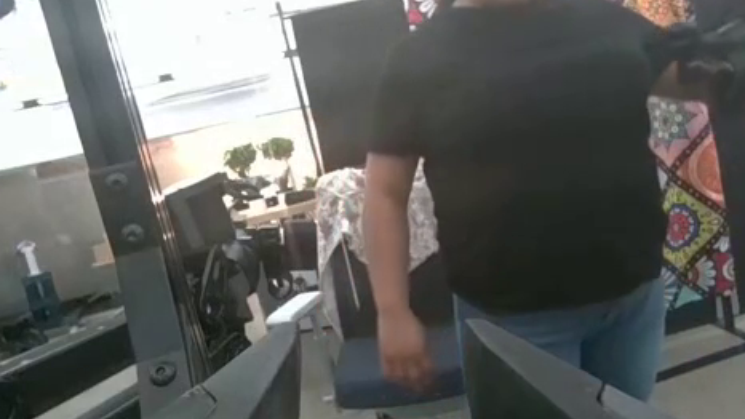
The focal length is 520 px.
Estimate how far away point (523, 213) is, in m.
0.878
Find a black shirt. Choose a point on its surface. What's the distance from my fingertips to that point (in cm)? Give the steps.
Where the fingertips would meet: at (385, 338), depth ≈ 10.9 cm
Black shirt: at (515, 88), depth ≈ 84.1 cm
Forward = object depth - fingertip depth = 84.1 - 10.9 = 73.2 cm
Right of the fingertips ≈ 28.3 cm
Down from the fingertips ≈ -28.0 cm
Straight-line distance = √(forward² + right² + down²) = √(73.2² + 28.3² + (-28.0)²) = 83.3 cm
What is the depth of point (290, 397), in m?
0.089
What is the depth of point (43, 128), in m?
4.427
